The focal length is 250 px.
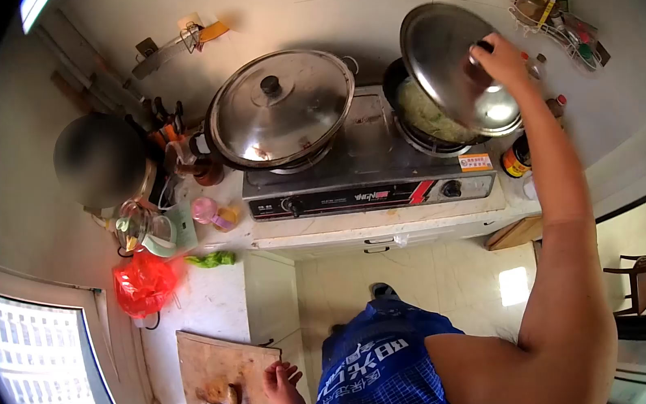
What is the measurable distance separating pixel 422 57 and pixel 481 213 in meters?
0.512

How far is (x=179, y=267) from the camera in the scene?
753mm

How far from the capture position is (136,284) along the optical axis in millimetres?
622

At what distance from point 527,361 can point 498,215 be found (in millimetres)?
639

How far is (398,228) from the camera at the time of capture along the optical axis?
2.269 feet

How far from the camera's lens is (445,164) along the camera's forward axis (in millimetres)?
597

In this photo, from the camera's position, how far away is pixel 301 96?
0.530m

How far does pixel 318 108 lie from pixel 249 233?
44.0 cm

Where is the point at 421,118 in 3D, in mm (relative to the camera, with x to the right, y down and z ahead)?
(238, -208, 565)

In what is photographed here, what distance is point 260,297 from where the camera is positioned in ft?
3.039

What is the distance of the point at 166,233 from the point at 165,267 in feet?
0.398

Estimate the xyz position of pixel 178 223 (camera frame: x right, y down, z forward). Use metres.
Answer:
(-0.520, 0.071, 0.793)

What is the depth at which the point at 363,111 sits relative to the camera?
70.2cm

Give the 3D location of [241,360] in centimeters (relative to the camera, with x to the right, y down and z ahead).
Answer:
(-25.8, 47.2, 62.4)

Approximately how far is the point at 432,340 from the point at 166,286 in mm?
837

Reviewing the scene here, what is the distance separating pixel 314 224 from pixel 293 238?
0.245ft

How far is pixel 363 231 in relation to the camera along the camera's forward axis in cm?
70.7

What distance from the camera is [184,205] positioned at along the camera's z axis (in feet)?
2.633
